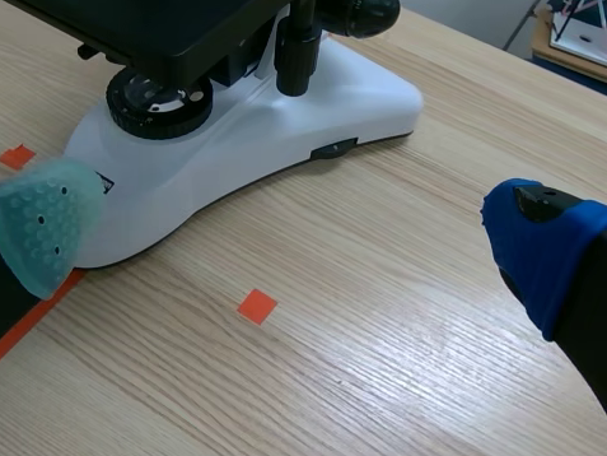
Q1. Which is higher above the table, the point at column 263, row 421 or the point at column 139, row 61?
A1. The point at column 139, row 61

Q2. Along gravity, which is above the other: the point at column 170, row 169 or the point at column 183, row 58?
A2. The point at column 183, row 58

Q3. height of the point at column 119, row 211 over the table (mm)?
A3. 51 millimeters

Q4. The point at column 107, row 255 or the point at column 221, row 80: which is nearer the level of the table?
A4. The point at column 107, row 255

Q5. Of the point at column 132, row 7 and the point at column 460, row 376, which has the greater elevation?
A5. The point at column 132, row 7

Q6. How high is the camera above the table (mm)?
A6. 312 millimeters

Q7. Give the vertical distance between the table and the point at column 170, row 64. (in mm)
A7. 183 millimeters

